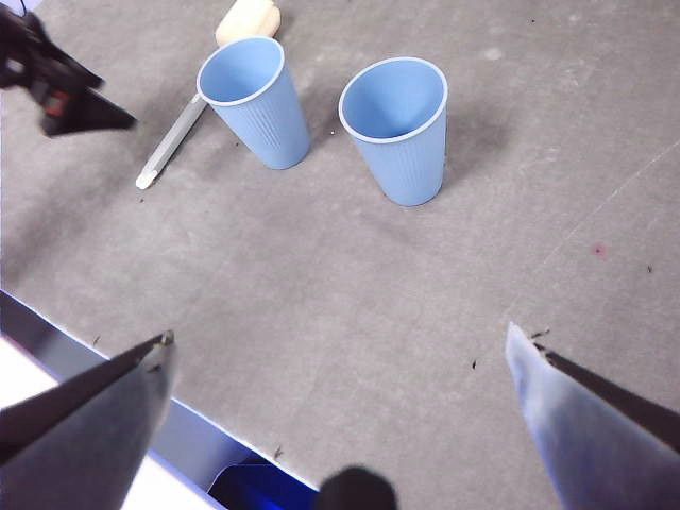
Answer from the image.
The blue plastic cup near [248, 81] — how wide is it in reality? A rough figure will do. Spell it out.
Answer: seven centimetres
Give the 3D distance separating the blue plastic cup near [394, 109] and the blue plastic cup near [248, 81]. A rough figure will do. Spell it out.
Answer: fifteen centimetres
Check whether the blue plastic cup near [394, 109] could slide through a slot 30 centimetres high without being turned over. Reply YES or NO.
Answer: YES
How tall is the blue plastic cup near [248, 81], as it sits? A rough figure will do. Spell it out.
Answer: eleven centimetres
